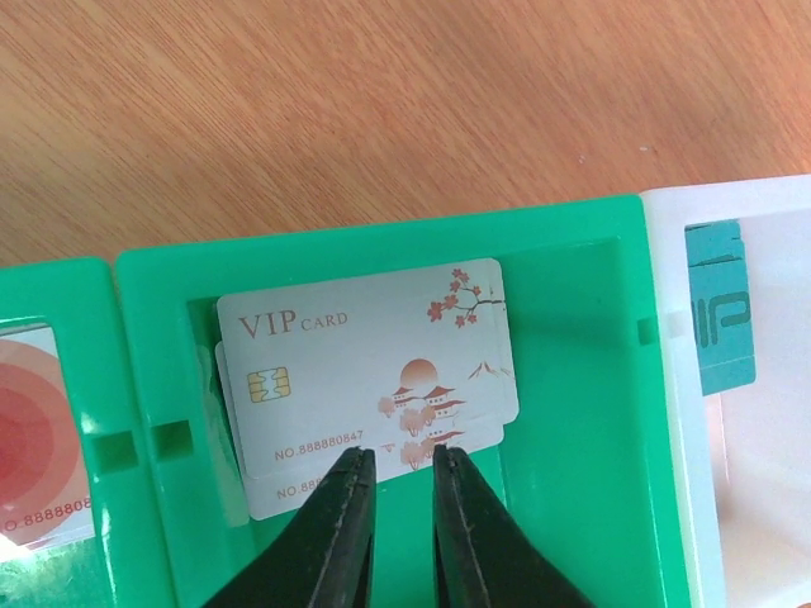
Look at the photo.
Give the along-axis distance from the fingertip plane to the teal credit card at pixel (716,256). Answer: 12.6 centimeters
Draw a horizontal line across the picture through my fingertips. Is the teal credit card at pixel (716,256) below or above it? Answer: Above
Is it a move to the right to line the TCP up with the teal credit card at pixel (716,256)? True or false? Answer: True
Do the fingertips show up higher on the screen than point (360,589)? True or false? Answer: True
